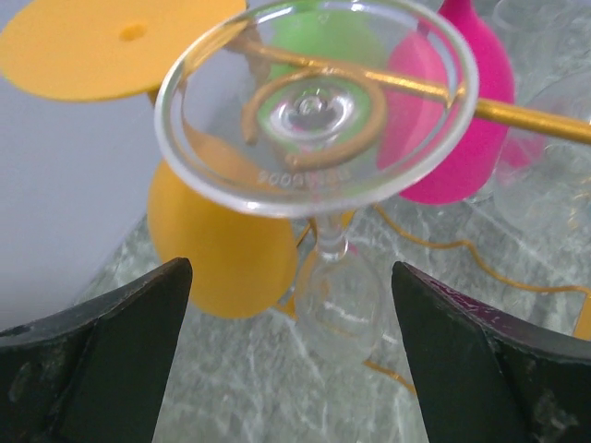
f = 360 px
The z-distance from the camera to point [158, 344] is eleven centimetres.
The distance of point [49, 233] from point [561, 398] is about forty-seven centimetres.
The direct distance between point [298, 249] and point [276, 17] works out to thirty-five centimetres.
The distance between the lens and point [546, 347] is seven centimetres.
Point [561, 286] and point [546, 347] sit about thirty-three centimetres from each other.
Point [561, 398] has a depth from the camera of six centimetres.
Point [561, 286] lies at roughly thirty-three centimetres from the camera.
Seen from the camera, point [49, 233] lies at a depth of forty centimetres.
